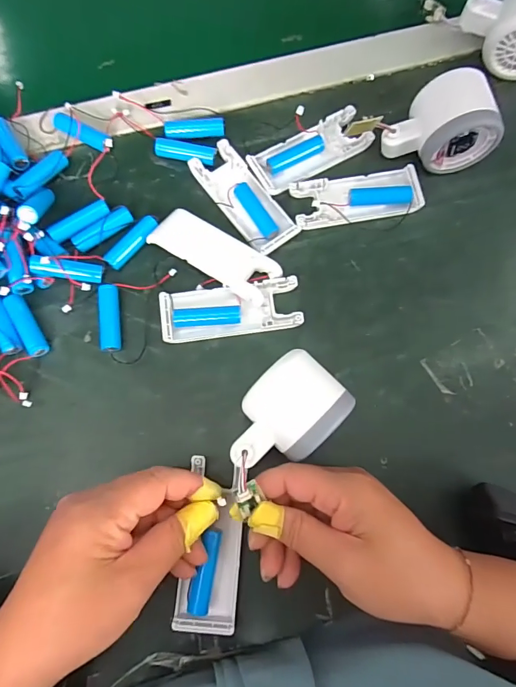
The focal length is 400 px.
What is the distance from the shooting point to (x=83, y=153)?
34.4 centimetres

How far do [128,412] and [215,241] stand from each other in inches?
5.82

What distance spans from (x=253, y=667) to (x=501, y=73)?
499 millimetres

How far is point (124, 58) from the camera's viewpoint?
25.26 inches

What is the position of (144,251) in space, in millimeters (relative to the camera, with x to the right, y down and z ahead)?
(-92, -74, 325)

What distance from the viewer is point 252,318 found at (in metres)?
0.313

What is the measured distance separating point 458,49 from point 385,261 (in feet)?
0.728

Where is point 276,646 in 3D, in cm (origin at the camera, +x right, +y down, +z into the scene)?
(1.2, 19.5, 26.0)

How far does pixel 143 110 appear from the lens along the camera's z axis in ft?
1.160

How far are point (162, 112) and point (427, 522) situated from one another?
393 mm

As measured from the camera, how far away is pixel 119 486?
0.715 ft

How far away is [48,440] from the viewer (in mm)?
296

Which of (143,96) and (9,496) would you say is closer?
(9,496)

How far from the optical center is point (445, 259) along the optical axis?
32.8 cm

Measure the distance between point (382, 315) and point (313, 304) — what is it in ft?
0.180

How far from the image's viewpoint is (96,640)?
0.631 ft

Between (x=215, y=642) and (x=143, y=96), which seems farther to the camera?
(x=143, y=96)

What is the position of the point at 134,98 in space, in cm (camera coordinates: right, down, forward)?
(-10.9, -21.7, 35.6)

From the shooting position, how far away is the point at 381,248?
1.085ft

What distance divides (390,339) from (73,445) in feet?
0.827

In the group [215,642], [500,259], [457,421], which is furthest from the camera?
[500,259]

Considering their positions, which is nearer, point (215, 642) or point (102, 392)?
point (215, 642)

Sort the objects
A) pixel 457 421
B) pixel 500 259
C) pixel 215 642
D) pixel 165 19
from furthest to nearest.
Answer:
pixel 165 19, pixel 500 259, pixel 457 421, pixel 215 642
